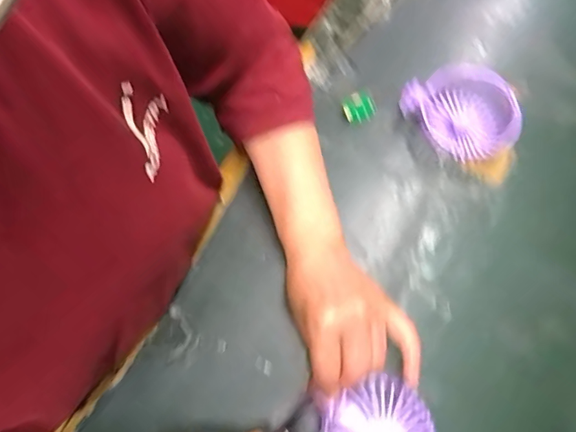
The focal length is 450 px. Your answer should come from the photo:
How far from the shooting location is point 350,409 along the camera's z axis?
35.7 centimetres

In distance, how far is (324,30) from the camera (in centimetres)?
51.9

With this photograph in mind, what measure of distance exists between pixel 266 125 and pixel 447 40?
0.269 metres

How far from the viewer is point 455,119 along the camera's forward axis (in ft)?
1.513

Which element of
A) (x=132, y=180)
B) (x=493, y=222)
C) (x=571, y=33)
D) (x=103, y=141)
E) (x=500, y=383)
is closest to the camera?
(x=103, y=141)

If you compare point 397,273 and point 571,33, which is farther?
point 571,33

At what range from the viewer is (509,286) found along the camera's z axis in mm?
414

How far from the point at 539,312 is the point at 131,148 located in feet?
1.195

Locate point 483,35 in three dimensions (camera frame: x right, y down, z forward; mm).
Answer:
(218, -201, 507)

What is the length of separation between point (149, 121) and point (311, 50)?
26.6 cm

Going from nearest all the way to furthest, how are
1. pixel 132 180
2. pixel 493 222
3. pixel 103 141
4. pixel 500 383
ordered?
pixel 103 141
pixel 132 180
pixel 500 383
pixel 493 222

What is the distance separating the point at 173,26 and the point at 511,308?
1.186 feet

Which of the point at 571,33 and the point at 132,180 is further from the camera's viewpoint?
the point at 571,33

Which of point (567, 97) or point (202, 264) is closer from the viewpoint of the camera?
point (202, 264)

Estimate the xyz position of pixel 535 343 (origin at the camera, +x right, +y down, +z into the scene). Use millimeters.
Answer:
(213, 110, 392)

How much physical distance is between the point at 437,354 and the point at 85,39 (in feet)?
1.192

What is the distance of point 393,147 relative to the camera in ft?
1.532

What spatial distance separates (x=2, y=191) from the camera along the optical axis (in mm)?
209

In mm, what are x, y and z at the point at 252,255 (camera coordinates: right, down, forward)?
(-35, 39, 440)

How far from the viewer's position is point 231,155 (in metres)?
0.462

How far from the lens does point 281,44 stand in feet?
1.317

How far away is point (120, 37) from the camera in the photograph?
25.6 centimetres

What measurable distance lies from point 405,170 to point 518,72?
0.178 m
